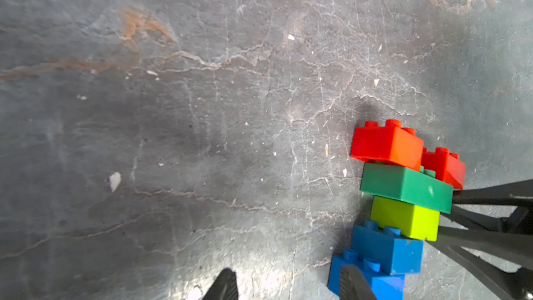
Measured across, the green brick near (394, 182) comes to 0.7 in.
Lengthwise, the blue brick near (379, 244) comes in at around 1.7 in.
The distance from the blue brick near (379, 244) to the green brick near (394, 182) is 1.4 in.
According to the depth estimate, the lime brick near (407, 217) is 6.4 in from the camera.
